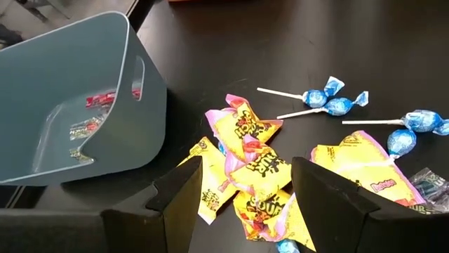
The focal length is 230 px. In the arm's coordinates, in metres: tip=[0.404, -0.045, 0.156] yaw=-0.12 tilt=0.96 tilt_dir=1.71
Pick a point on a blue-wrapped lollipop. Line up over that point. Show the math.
Blue-wrapped lollipop: at (421, 120)
Going straight down, the gripper lands at: (284, 219)
Error right in the picture ≈ 0.132 m
Error up in the picture ≈ 0.071 m
Picture right, in the arm's axes = (cos(yaw), sin(yaw)) = (cos(-0.12), sin(-0.12)) = (0.993, -0.120)
Picture up, in the arm's axes = (-sin(yaw), cos(yaw)) = (0.120, 0.993)
Move = error right · picture right + error up · picture up = 0.132 · (0.993, -0.120) + 0.071 · (0.120, 0.993) = (0.140, 0.055) m
Target = tip + move = (0.404, -0.045) + (0.140, 0.055) = (0.544, 0.010) m
Length of the move = √(0.140² + 0.055²) = 0.150 m
Already lined up (within 0.02 m)? 0.150 ≥ 0.02, so no
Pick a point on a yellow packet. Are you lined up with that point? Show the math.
Yellow packet: at (215, 194)
Going straight down, the gripper lands at: (284, 219)
Error right in the picture ≈ -0.070 m
Error up in the picture ≈ 0.031 m
Picture right, in the arm's axes = (cos(yaw), sin(yaw)) = (cos(-0.12), sin(-0.12)) = (0.993, -0.120)
Picture up, in the arm's axes = (-sin(yaw), cos(yaw)) = (0.120, 0.993)
Move = error right · picture right + error up · picture up = -0.070 · (0.993, -0.120) + 0.031 · (0.120, 0.993) = (-0.066, 0.039) m
Target = tip + move = (0.404, -0.045) + (-0.066, 0.039) = (0.338, -0.006) m
Length of the move = √((-0.066)² + 0.039²) = 0.077 m
Lined up (within 0.02 m)? 0.077 ≥ 0.02, so no
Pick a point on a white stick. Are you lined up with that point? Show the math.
White stick: at (298, 97)
Going straight down, the gripper lands at: (284, 219)
Error right in the picture ≈ 0.035 m
Error up in the picture ≈ 0.136 m
Picture right, in the arm's axes = (cos(yaw), sin(yaw)) = (cos(-0.12), sin(-0.12)) = (0.993, -0.120)
Picture up, in the arm's axes = (-sin(yaw), cos(yaw)) = (0.120, 0.993)
Move = error right · picture right + error up · picture up = 0.035 · (0.993, -0.120) + 0.136 · (0.120, 0.993) = (0.051, 0.131) m
Target = tip + move = (0.404, -0.045) + (0.051, 0.131) = (0.455, 0.086) m
Length of the move = √(0.051² + 0.131²) = 0.141 m
Lined up (within 0.02 m)? 0.141 ≥ 0.02, so no
